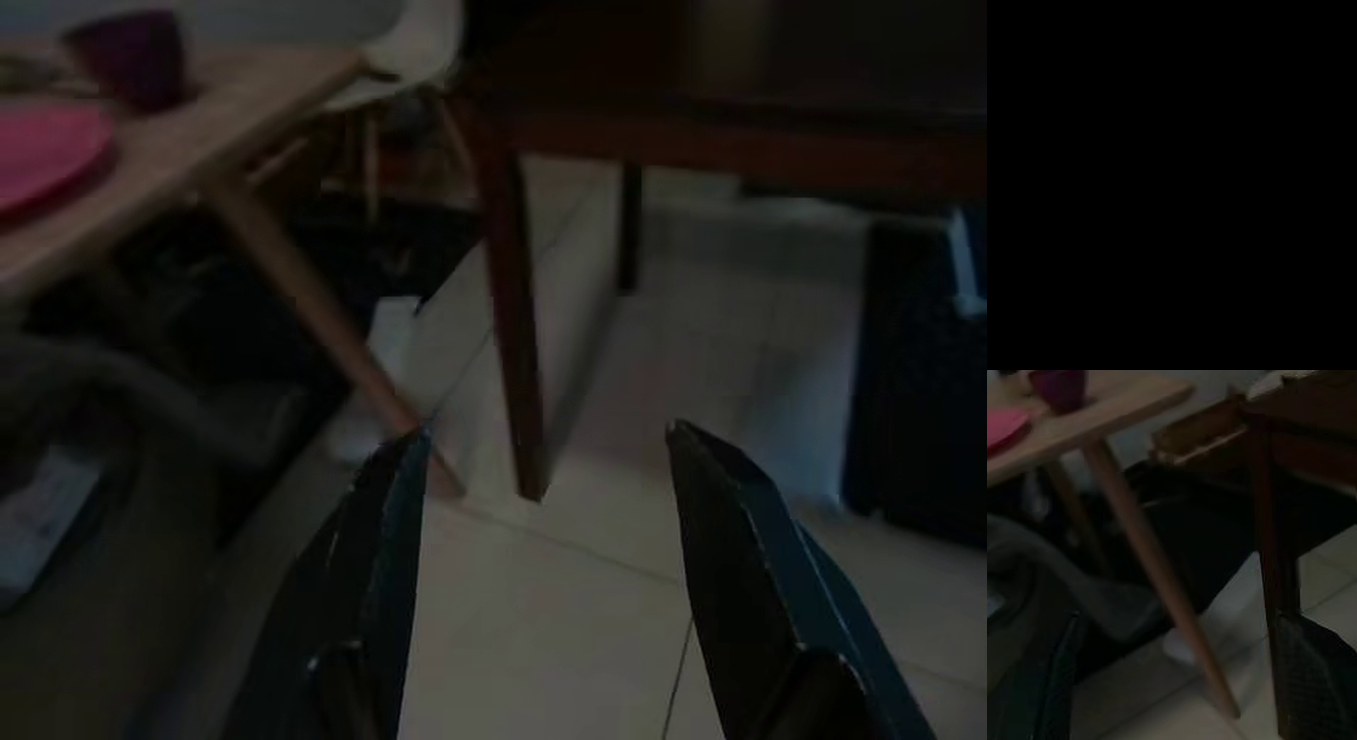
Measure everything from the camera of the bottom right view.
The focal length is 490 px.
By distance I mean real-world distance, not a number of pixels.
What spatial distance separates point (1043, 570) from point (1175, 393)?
0.469 meters

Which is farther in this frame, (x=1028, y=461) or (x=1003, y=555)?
(x=1003, y=555)

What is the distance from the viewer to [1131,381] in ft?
2.578

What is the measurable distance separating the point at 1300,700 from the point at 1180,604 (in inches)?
30.42

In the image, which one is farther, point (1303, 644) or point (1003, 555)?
point (1003, 555)

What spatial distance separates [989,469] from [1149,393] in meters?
0.263

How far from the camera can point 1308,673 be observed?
0.306 ft

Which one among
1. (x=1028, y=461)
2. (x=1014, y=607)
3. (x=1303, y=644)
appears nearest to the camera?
(x=1303, y=644)

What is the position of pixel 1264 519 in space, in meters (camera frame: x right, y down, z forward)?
(0.122, -0.047, 0.676)

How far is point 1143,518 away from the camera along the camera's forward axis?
2.595 feet

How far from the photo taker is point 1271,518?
667mm

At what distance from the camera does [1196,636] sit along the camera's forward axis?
35.93 inches

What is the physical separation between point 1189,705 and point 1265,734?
0.566 ft

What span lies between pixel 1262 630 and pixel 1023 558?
591mm

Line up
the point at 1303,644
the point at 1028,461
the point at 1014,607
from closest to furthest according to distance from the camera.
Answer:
the point at 1303,644 < the point at 1028,461 < the point at 1014,607

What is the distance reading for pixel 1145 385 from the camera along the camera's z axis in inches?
29.90

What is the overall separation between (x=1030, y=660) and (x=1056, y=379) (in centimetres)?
66.3

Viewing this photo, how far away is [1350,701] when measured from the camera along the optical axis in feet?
0.267

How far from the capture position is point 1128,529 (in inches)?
30.99

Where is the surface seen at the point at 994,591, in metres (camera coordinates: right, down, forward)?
(-0.323, 0.066, 0.864)

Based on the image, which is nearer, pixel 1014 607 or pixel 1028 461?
pixel 1028 461

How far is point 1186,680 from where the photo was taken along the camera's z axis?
1114mm

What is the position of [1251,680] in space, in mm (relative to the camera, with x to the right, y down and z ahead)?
(168, 271, 1078)
